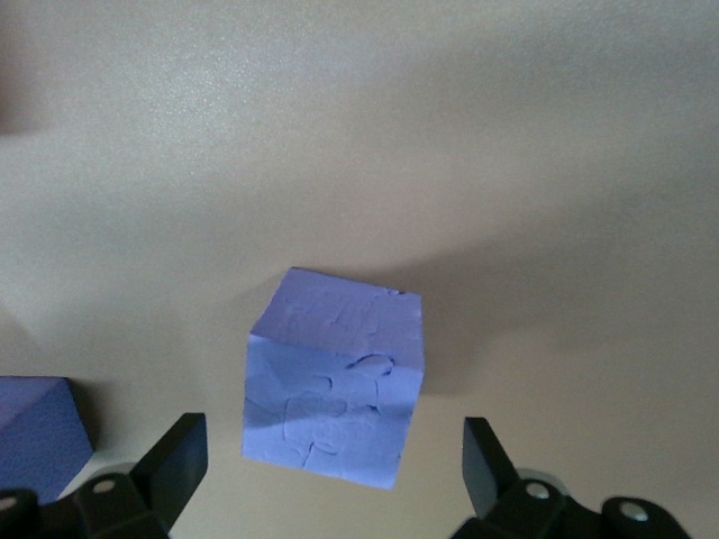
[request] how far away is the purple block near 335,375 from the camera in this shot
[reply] About 148 mm
